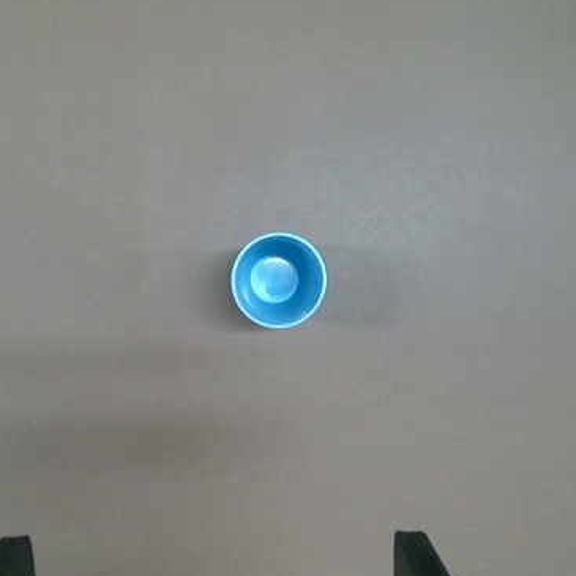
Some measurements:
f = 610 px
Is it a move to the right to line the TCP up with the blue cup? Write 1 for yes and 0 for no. 1
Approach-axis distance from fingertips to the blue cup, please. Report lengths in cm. 44.5
